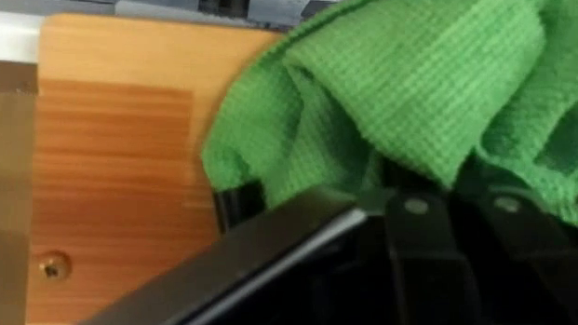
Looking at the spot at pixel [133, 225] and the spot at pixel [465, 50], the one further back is the spot at pixel [133, 225].
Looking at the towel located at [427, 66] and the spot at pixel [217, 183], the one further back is the spot at pixel [217, 183].
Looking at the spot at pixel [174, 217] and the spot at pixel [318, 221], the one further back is the spot at pixel [174, 217].
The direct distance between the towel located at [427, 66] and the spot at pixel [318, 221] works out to 4.1 cm.
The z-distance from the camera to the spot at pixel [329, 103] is 15.4 cm.
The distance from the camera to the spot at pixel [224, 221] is 17.0 cm.
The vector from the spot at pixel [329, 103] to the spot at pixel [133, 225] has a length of 6.0 cm.
